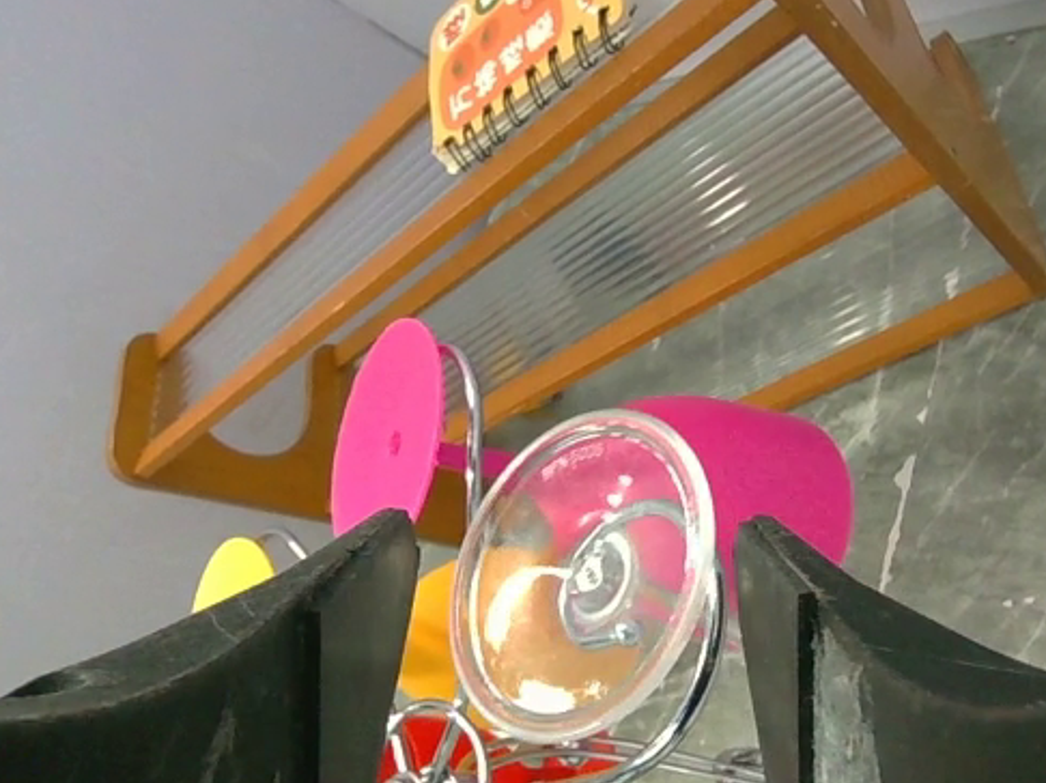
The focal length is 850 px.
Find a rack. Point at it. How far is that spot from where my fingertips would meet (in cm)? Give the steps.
Where the fingertips would meet: at (590, 520), depth ≈ 14.9 cm
Rack: at (775, 106), depth ≈ 43.4 cm
Forward = object depth - fingertip depth = 43.4 - 14.9 = 28.5 cm
Right of the fingertips ≈ 8.9 cm
Down from the fingertips ≈ -18.0 cm
Total distance = sqrt(forward^2 + right^2 + down^2) = sqrt(28.5^2 + 8.9^2 + (-18.0)^2) = 34.9 cm
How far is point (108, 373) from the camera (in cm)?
66.8
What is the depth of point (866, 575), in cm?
49.6
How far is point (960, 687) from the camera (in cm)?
7.0
